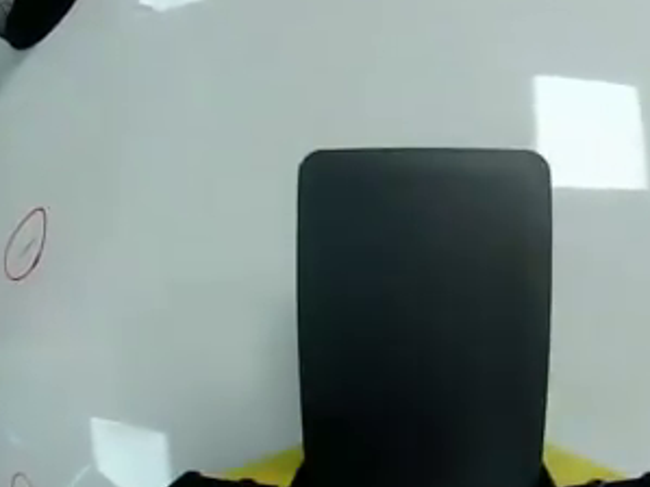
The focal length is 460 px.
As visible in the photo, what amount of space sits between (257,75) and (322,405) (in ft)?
0.49

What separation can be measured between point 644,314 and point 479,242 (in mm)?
111

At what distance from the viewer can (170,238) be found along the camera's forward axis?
19.1cm

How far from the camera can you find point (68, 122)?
0.716 ft

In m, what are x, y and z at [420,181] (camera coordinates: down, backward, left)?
(-0.012, -0.085, -0.018)

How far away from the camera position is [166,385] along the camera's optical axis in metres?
0.18

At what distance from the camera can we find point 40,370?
8.11 inches

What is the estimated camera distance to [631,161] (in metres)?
0.15

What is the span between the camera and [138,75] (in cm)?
20.9

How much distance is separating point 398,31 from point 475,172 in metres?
0.12

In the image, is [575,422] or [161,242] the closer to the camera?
[575,422]

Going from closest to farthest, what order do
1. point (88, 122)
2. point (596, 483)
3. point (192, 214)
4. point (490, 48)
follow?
1. point (596, 483)
2. point (490, 48)
3. point (192, 214)
4. point (88, 122)

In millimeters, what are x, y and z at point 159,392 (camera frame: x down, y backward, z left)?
(63, -185, 75)

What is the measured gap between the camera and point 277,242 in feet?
0.58

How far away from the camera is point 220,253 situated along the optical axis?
0.602ft

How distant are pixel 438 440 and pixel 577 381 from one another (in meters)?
0.10

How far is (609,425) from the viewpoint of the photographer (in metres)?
0.14

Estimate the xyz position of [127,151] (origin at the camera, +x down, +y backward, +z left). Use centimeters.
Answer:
(-4.5, -20.3, 9.6)

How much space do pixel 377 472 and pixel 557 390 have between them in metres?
0.10

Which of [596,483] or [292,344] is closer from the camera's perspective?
[596,483]

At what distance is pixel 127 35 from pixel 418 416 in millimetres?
236

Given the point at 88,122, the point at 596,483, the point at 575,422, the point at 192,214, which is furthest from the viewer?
the point at 88,122
